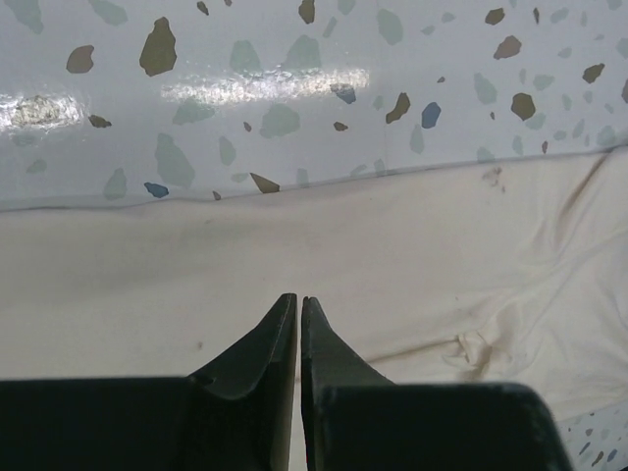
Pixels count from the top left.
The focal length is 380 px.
Depth comparison of pixel [498, 126] and pixel [60, 75]: the farther is pixel [498, 126].
Pixel [594, 453] is at a depth of 40 cm.
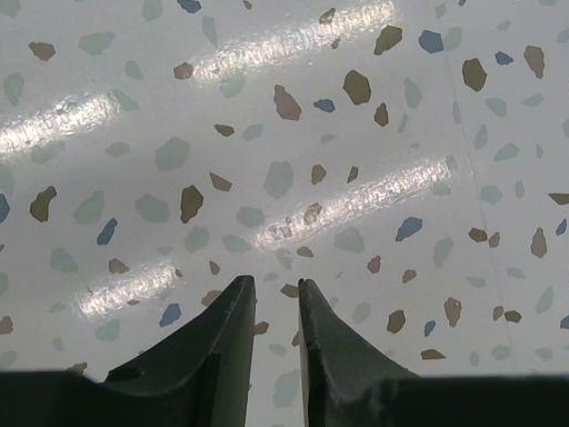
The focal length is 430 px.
Depth comparison of pixel [216, 6] and pixel [286, 354]: the farther is pixel [286, 354].
Pixel [28, 105] is at a depth of 21 cm.
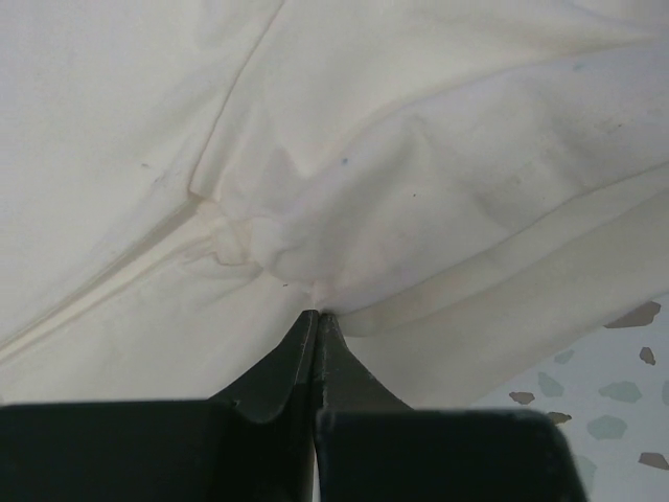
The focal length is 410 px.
Pixel [409, 87] is at a depth of 14 cm.
